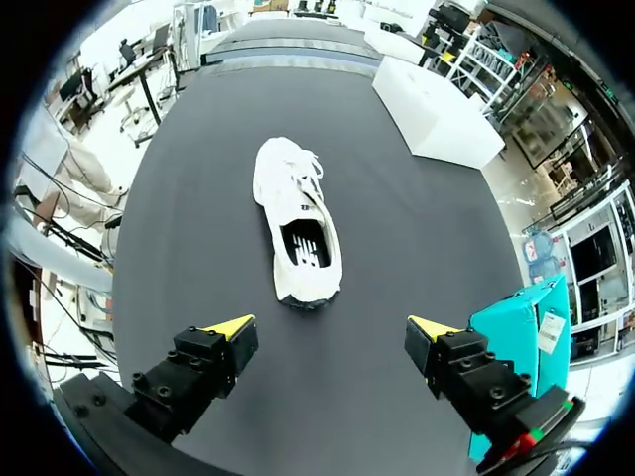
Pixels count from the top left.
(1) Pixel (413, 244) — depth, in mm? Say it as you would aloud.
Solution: three hundred sixty-seven millimetres
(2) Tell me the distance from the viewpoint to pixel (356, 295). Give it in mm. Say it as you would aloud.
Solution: three hundred eleven millimetres
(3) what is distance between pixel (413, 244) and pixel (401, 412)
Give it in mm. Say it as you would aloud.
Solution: three hundred five millimetres
